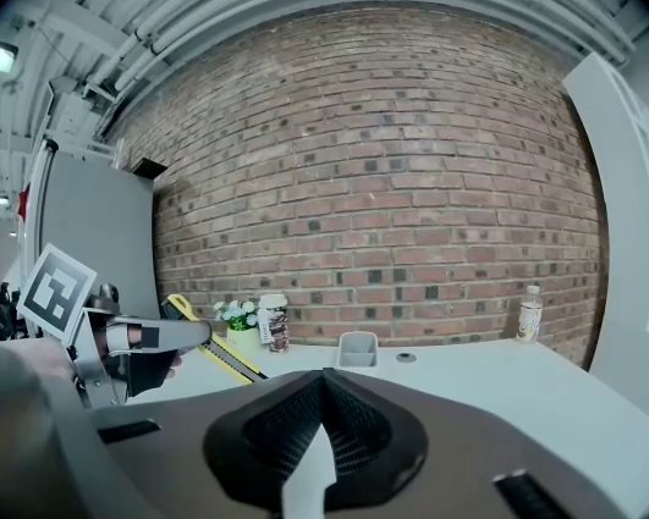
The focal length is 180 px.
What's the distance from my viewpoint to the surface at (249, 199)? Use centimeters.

64

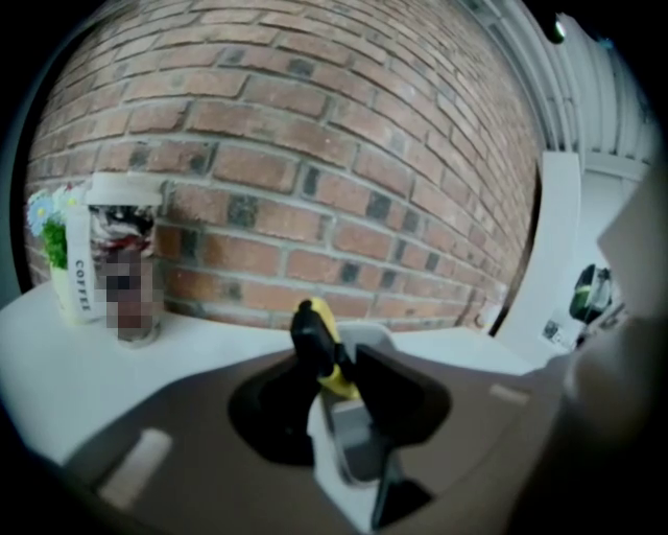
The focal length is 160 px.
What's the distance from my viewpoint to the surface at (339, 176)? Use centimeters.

20

